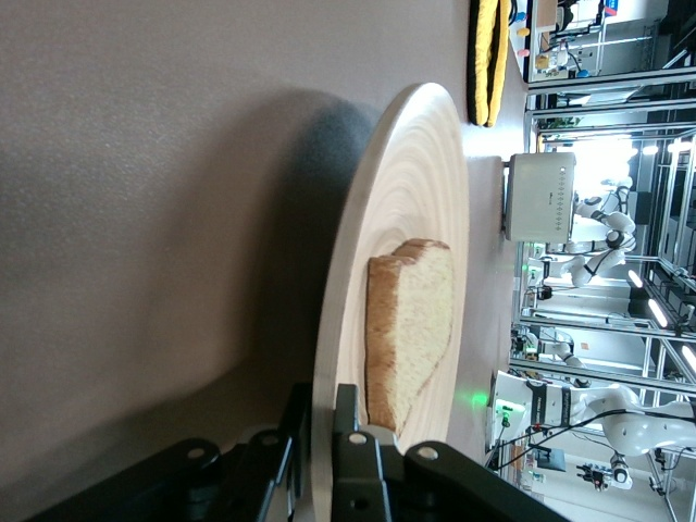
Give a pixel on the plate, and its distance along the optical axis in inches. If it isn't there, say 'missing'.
(402, 184), 10.6 inches

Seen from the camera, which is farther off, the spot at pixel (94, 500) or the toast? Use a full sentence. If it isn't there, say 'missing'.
Of the spot at pixel (94, 500) and the toast, the more distant from the viewpoint is the toast.

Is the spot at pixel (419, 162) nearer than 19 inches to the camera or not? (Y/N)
Y.

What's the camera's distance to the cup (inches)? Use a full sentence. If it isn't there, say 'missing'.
missing

